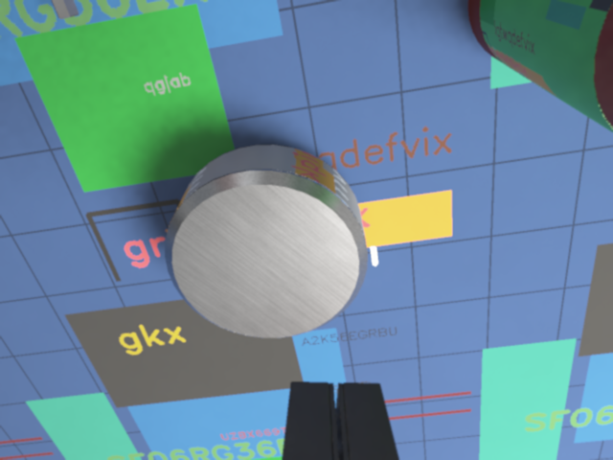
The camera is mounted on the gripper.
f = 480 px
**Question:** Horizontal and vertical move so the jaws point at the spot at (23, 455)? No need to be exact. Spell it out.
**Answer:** left one hundred ninety-seven millimetres, down two hundred one millimetres

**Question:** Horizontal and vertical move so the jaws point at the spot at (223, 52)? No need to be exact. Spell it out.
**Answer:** left thirty-nine millimetres, up fifty-eight millimetres

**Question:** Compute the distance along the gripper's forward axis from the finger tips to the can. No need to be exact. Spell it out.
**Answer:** eighty-three millimetres

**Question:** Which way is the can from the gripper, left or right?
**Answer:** left

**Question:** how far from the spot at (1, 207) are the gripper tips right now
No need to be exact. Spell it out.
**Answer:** one hundred ninety-one millimetres

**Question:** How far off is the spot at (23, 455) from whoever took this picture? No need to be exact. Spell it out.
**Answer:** three hundred twenty-one millimetres

